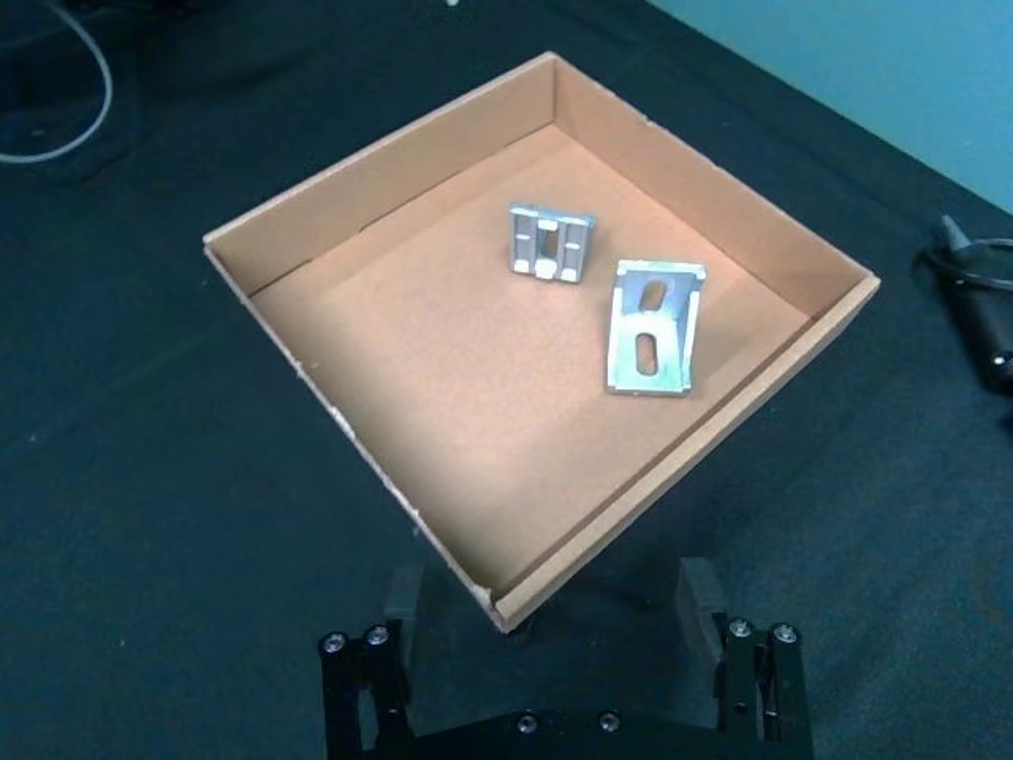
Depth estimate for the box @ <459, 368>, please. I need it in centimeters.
27.6cm or so.
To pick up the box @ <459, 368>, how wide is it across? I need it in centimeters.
Just about 20.5cm.
